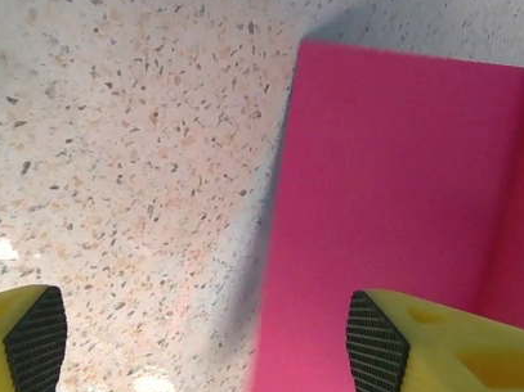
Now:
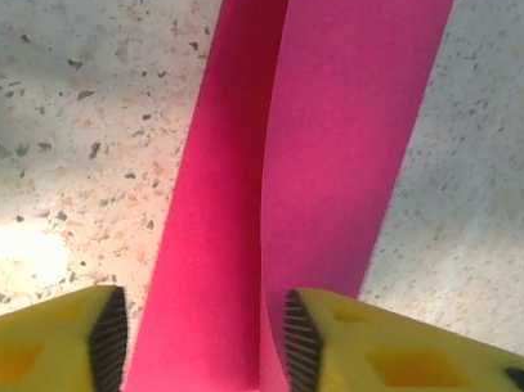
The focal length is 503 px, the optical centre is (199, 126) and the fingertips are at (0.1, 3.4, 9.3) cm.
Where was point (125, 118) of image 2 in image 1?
[51, 142]
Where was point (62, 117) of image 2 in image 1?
[0, 141]
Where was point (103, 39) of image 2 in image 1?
[36, 81]
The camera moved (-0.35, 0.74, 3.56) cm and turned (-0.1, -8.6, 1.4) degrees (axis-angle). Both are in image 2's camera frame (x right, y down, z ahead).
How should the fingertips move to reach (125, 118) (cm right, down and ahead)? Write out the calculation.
Match in image 1: (51, 142)
Lens distortion: small
With the camera's turn undone = (51, 142) rotated by (0.1, 8.6, -1.4) degrees = (131, 143)
Parallax in y = 143 - 118 = 25 px
Pixels from centre = 143 - 126 = 17 px
Depth = (focal length · move down - pixels from centre · move ahead) / parallax = (503 · 0.74 - 17 · 3.56) / 25 = (372.22 - 60.52) / 25 = 311.7 / 25 = 12.5 cm
Right of the camera = (x - centre x) · depth / focal length = (125 - 199) · 12.5 / 503 = -1.8 cm
Down from the camera = (y - centre y) · depth / focal length = (118 - 126) · 12.5 / 503 = -0.2 cm
Offset = (right, down, depth) - fingertips = (-1.8, -0.2, 12.5) - (0.1, 3.4, 9.3) = (-1.9, -3.6, 3.2) cm
Would closing now pinch that exact spot? no
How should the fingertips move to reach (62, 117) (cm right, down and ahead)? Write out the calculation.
Match in image 1: (0, 141)
Lens distortion: small
With the camera's turn undone = (0, 141) rotated by (0.1, 8.6, -1.4) degrees = (83, 143)
Parallax in y = 143 - 117 = 26 px
Pixels from centre = 143 - 126 = 17 px
Depth = (focal length · move down - pixels from centre · move ahead) / parallax = (503 · 0.74 - 17 · 3.56) / 26 = (372.22 - 60.52) / 26 = 311.7 / 26 = 12.0 cm
Right of the camera = (x - centre x) · depth / focal length = (62 - 199) · 12.0 / 503 = -3.3 cm
Down from the camera = (y - centre y) · depth / focal length = (117 - 126) · 12.0 / 503 = -0.2 cm
Offset = (right, down, depth) - fingertips = (-3.3, -0.2, 12.0) - (0.1, 3.4, 9.3) = (-3.4, -3.6, 2.7) cm
Would closing now pinch that exact spot? no
